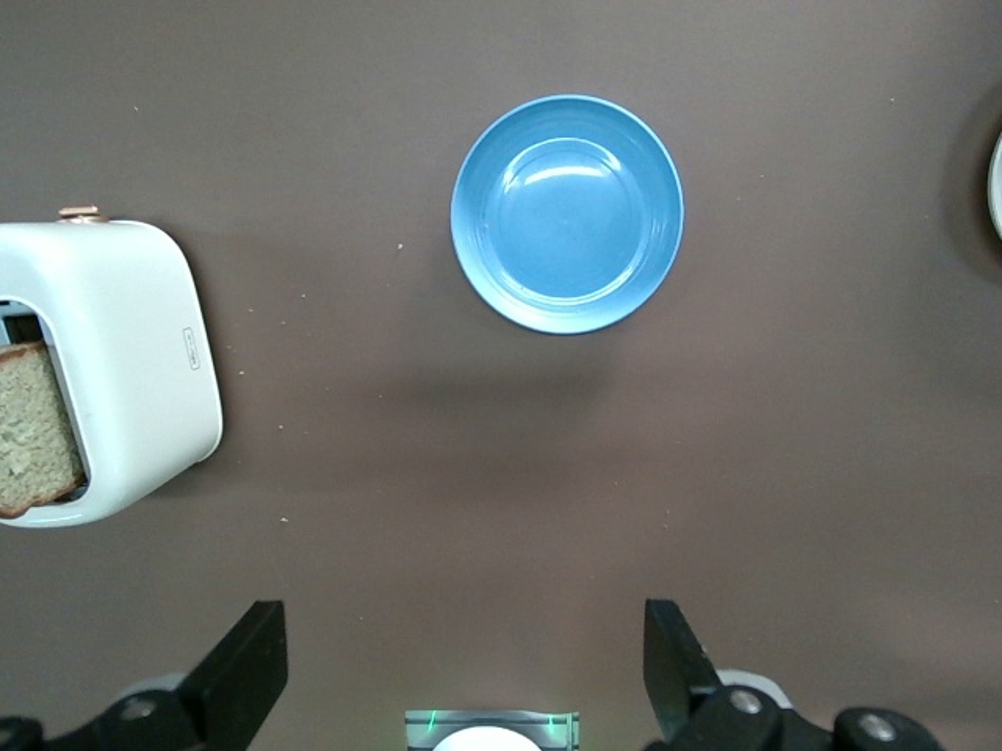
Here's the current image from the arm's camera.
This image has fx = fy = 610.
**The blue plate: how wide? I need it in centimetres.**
19.8 cm

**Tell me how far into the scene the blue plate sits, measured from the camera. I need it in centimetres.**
53.5 cm

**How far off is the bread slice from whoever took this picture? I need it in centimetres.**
41.9 cm

